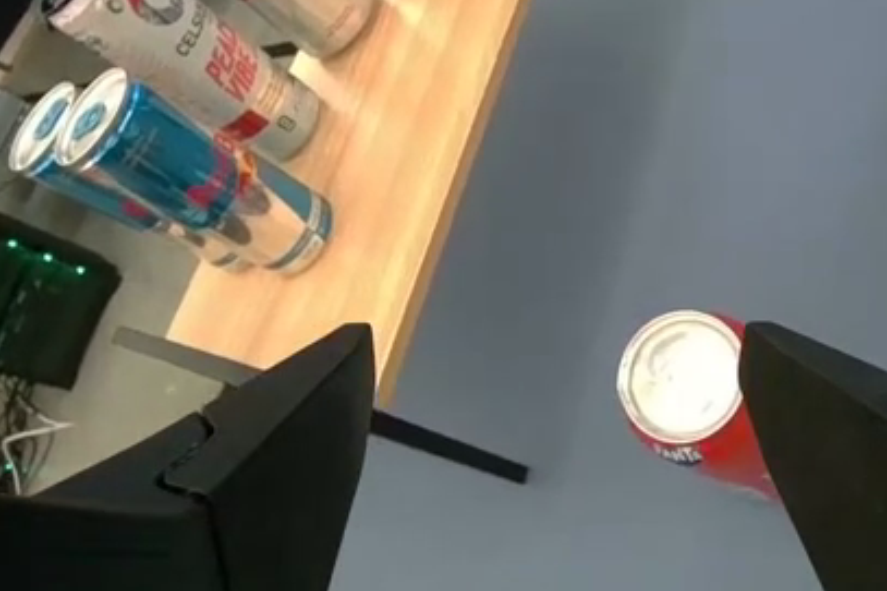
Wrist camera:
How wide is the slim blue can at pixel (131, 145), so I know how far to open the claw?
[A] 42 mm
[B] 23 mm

[A] 42 mm

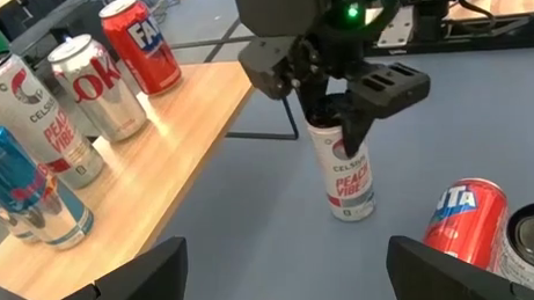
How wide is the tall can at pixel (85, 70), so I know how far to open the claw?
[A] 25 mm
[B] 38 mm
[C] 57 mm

[C] 57 mm

